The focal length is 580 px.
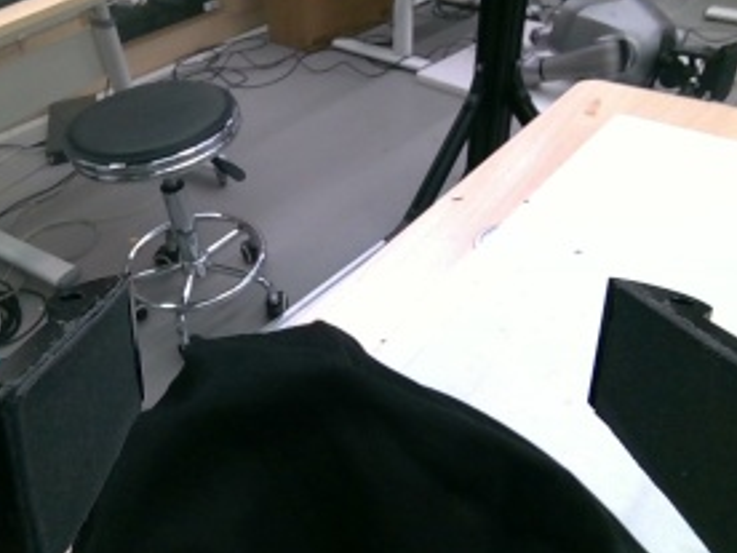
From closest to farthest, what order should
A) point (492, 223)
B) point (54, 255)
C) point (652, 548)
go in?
point (652, 548) → point (492, 223) → point (54, 255)

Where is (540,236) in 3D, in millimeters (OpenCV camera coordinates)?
(134, -32, 474)

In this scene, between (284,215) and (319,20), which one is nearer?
(284,215)

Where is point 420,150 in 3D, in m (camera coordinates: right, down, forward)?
(0.156, -0.390, 1.825)

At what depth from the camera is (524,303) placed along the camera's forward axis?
0.42 meters

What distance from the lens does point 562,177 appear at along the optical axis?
537 mm

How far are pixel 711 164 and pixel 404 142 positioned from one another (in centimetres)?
137.0

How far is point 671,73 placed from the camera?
6.217 ft

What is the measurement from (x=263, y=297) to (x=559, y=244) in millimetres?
940

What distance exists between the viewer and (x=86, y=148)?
3.040 ft

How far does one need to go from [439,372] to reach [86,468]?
1.015ft

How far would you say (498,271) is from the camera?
44.4 centimetres

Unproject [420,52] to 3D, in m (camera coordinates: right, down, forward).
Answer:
(0.205, -0.915, 2.391)

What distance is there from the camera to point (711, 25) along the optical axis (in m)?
2.51

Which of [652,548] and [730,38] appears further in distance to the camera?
[730,38]

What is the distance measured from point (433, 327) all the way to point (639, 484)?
0.15 meters

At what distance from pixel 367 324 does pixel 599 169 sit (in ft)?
0.93

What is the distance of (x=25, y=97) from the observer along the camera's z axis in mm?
1471

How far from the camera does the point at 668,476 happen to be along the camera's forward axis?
8.7 cm

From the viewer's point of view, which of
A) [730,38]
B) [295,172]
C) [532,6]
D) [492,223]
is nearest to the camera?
[492,223]

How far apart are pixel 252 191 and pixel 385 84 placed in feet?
2.68

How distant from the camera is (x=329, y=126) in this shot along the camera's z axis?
1.97m

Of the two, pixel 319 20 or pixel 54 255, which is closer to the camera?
pixel 54 255
